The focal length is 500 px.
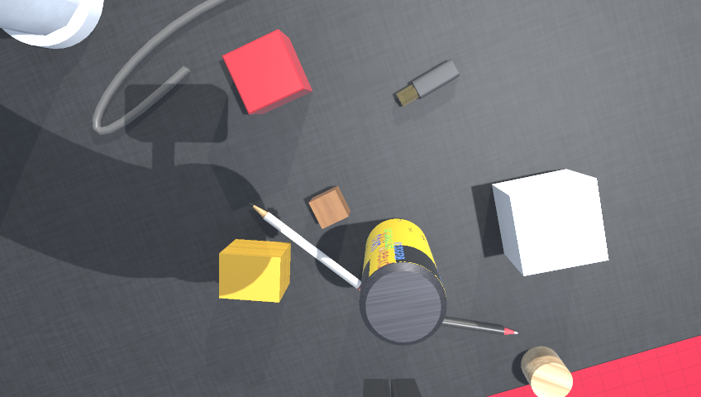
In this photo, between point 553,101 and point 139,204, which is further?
point 139,204

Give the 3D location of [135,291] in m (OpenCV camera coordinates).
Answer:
(-0.195, 0.084, 0.453)

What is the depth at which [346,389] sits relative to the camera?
457mm

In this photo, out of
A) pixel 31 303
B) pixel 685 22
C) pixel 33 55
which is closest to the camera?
pixel 685 22

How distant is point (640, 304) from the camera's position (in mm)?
427

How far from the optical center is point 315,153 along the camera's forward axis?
42.2 cm

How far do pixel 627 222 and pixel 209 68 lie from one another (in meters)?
0.37

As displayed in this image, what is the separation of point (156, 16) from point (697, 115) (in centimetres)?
44.3

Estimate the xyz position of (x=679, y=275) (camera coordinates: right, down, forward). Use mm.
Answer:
(276, 65, 421)

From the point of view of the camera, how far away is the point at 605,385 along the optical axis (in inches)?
42.92

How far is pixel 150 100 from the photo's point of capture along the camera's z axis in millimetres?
416

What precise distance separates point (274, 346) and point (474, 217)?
0.21 m

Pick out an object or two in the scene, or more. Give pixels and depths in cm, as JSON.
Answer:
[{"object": "cube", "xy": [330, 207], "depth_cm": 40.4}, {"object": "pen", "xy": [308, 247], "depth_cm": 42.9}, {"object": "plug", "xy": [428, 83], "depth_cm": 39.5}, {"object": "block", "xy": [255, 270], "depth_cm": 39.5}, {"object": "can", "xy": [401, 284], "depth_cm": 29.7}]

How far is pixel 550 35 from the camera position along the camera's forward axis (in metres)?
0.40

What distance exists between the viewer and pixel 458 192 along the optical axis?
42.0cm

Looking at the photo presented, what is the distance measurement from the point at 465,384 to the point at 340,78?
289 mm

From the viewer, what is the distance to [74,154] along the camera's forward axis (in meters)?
0.43
